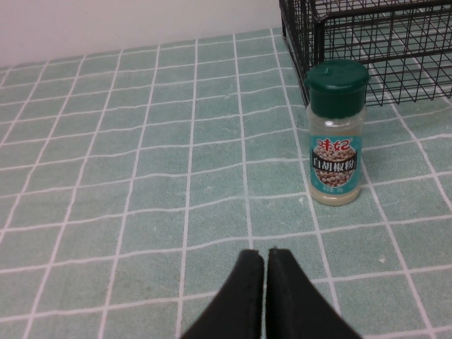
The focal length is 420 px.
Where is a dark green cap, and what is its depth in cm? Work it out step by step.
Pixel: (336, 80)
Opposite edges: (309, 88), (365, 88)
Apparent span = 365 - 309 = 56 px
Real span ≈ 3.3 cm
Distance from the camera = focal length * real span / apparent span = 420 * 3.3 / 56 = 24.8 cm
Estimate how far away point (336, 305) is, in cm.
25.1
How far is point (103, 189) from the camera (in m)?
0.346
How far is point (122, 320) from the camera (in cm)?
25.6
